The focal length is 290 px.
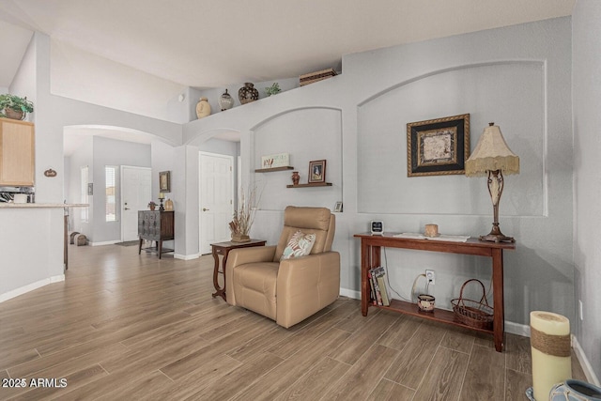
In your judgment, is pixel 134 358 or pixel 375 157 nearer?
pixel 134 358

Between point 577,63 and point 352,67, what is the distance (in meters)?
2.00

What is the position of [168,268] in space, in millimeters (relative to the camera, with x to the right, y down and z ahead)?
(-2224, 1140, 4840)

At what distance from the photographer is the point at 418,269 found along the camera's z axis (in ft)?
9.67

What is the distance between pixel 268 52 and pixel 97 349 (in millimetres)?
3483

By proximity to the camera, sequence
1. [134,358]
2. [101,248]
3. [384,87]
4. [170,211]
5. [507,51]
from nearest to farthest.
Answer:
[134,358] < [507,51] < [384,87] < [170,211] < [101,248]

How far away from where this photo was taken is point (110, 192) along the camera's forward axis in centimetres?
799

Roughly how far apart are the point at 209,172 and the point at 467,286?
5091 millimetres

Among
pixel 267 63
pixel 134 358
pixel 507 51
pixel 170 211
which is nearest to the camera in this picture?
pixel 134 358

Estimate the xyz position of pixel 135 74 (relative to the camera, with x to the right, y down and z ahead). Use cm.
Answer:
(-273, -209, 476)

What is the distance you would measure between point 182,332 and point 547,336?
2540 millimetres

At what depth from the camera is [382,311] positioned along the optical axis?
9.72ft

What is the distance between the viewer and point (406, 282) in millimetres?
3018

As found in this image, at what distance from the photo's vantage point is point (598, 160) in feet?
5.38

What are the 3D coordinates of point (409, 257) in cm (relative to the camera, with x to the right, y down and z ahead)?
(114, 60, 300)

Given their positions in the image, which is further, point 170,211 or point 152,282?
point 170,211

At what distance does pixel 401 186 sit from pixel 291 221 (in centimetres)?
128

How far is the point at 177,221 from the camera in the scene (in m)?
5.66

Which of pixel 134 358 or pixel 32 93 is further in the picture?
pixel 32 93

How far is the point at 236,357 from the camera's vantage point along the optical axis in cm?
207

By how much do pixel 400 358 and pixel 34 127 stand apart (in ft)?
16.7

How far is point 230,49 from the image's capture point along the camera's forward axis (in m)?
3.59

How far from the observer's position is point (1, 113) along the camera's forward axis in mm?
3756
